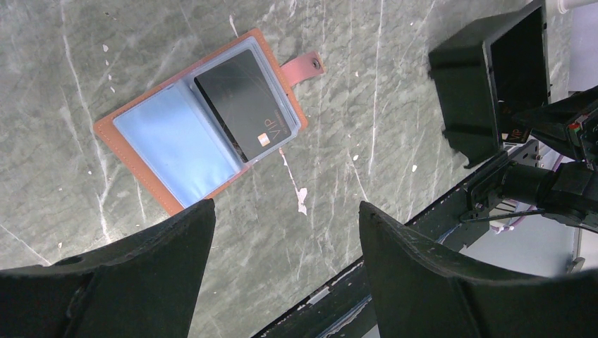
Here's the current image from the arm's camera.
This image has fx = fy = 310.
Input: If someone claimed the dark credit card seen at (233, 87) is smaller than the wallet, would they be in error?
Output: no
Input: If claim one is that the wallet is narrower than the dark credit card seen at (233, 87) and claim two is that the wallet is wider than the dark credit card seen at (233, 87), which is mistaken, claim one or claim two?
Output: claim one
